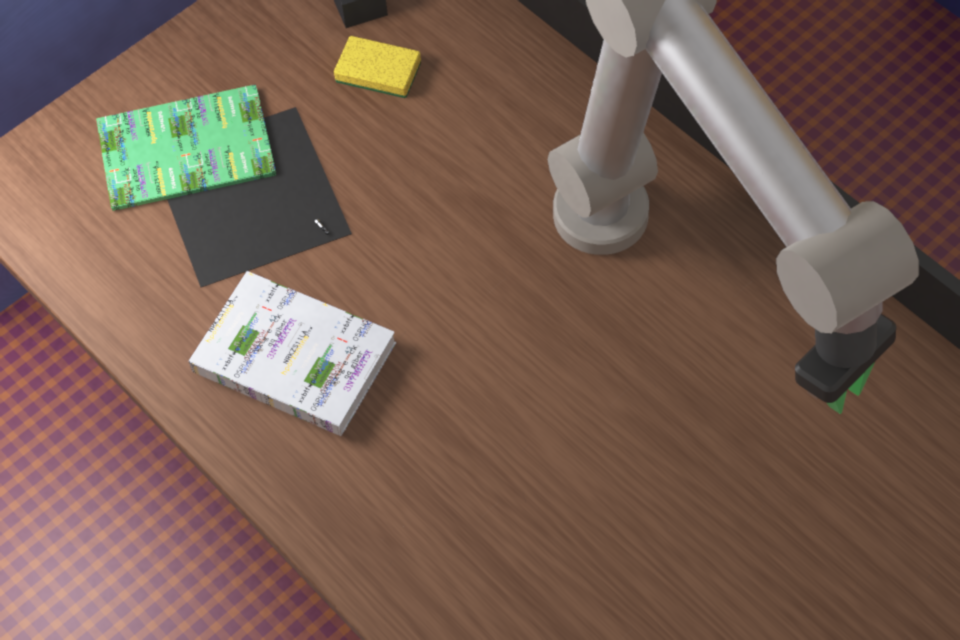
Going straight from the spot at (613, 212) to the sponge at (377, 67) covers 46cm.
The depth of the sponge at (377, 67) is 271cm.
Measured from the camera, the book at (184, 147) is 267cm away.
